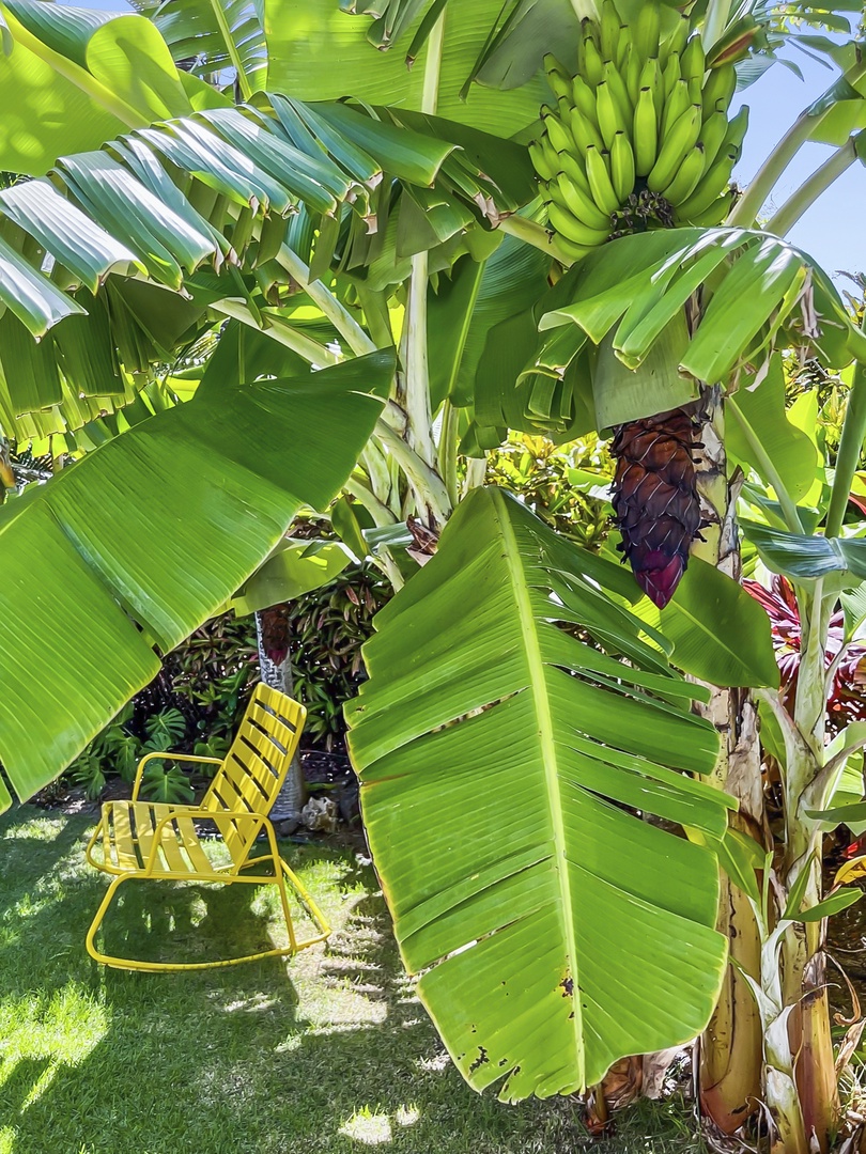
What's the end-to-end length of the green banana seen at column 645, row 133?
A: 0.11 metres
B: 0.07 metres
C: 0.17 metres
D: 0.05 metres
C
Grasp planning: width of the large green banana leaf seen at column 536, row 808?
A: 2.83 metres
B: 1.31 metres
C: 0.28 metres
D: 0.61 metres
D
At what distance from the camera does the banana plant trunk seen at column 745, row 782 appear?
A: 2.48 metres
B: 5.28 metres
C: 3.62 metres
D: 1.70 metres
A
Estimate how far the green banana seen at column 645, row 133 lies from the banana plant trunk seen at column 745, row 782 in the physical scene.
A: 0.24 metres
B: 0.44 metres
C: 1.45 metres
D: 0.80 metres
C
